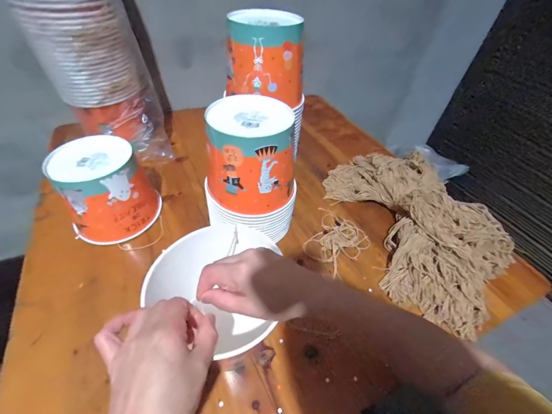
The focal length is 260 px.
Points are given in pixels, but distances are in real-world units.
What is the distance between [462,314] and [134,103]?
0.770m

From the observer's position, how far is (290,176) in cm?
42.5

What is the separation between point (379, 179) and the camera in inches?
23.16

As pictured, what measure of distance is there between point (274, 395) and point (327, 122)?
30.83 inches

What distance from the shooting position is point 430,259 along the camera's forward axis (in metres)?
0.446

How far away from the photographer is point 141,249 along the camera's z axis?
0.487 meters

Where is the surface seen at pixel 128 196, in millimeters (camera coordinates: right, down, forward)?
(-256, -19, 455)

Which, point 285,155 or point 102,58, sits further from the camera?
point 102,58

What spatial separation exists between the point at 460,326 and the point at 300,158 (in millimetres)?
485

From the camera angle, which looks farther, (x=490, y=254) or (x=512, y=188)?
(x=490, y=254)

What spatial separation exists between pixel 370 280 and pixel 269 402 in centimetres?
24.9

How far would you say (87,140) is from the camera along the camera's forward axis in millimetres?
468

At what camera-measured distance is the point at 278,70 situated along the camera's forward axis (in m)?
0.440

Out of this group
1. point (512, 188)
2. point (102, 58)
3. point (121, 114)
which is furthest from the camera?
point (121, 114)

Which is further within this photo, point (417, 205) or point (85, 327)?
point (417, 205)

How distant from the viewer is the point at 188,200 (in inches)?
22.56

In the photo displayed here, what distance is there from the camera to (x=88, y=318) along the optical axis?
389 mm

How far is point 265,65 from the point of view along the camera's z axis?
43.3cm

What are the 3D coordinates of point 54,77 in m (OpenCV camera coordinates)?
(-0.435, -0.256, 0.516)

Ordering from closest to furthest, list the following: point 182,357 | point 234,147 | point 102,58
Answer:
point 182,357 < point 234,147 < point 102,58

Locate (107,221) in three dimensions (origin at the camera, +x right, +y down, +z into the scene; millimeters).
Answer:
(-291, 24, 452)

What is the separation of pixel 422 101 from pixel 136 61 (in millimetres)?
1197

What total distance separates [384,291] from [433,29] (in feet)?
3.196
